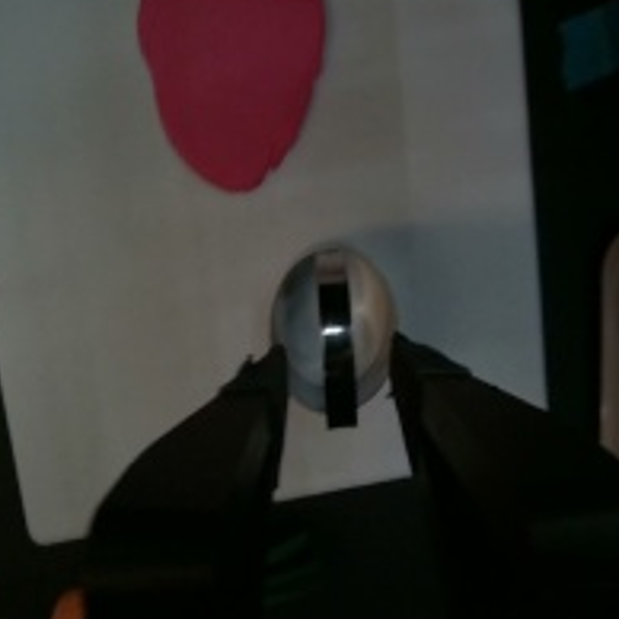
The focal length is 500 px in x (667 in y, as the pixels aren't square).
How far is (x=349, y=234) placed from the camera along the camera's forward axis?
239 millimetres

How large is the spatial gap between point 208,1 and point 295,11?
0.129 ft

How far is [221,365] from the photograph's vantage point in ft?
0.811

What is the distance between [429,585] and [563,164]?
6.79 inches

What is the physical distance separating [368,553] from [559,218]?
158mm

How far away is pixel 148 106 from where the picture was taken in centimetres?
23.5

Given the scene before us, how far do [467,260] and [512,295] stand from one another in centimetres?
2.6

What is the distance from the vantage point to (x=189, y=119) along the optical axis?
0.765 feet

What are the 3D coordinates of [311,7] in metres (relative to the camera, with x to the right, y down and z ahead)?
(0.001, -0.103, 0.227)

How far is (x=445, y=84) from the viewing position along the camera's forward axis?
0.764 ft

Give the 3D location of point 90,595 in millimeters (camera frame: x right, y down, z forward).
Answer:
(-31, 30, 70)

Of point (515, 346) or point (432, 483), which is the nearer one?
point (432, 483)

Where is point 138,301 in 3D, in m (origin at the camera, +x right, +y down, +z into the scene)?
(-0.083, -0.003, 0.244)

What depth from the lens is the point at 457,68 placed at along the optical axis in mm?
232

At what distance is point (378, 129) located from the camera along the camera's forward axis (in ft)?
0.771

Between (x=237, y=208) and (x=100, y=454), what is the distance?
11.7 centimetres

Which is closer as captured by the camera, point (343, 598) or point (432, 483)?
point (432, 483)

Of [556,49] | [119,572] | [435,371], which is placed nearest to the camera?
[119,572]

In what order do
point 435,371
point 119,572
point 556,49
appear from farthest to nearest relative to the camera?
1. point 556,49
2. point 435,371
3. point 119,572

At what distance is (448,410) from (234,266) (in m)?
0.159

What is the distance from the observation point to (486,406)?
0.098 m

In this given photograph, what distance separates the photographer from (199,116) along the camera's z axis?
23.3cm

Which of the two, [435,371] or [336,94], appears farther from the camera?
[336,94]
